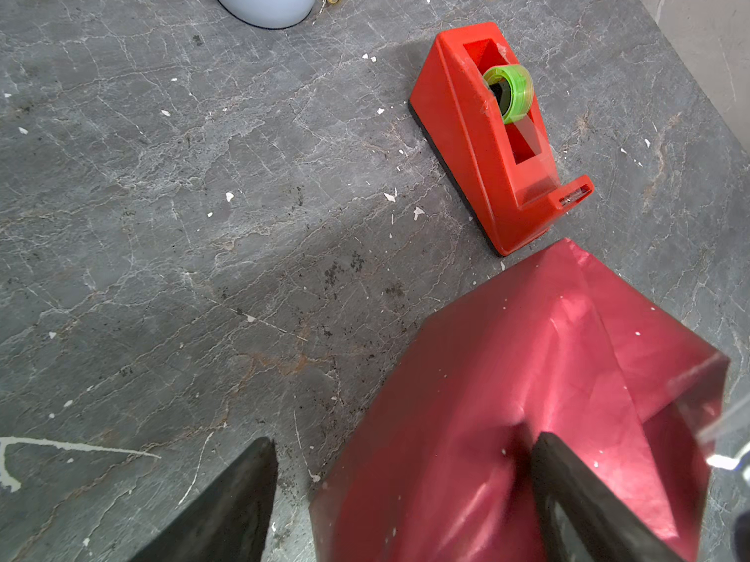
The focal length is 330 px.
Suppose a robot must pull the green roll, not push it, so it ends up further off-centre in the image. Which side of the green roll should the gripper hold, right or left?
right

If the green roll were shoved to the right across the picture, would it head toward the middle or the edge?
the edge

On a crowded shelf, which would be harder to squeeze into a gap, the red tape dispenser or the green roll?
the red tape dispenser

